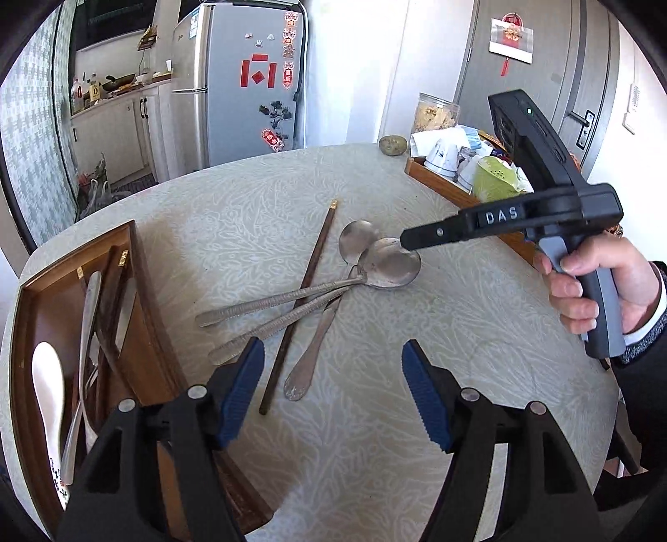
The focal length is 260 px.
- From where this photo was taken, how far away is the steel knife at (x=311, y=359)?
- Its depth is about 16.5 centimeters.
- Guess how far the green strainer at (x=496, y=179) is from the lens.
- Depth: 29.2 centimeters.
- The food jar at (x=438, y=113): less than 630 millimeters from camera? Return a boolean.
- true
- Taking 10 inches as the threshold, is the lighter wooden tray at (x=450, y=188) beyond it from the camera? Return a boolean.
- true
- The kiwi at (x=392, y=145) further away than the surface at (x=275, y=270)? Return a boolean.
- true
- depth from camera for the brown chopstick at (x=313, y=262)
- Maybe 22.6 centimeters.
